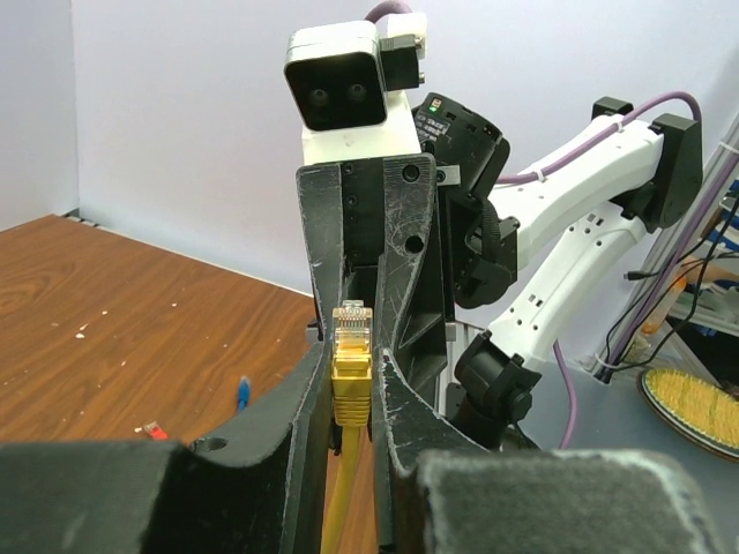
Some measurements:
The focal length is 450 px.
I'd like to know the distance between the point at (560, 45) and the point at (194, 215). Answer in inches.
~26.4 inches

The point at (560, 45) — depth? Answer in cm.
~62.4 centimeters

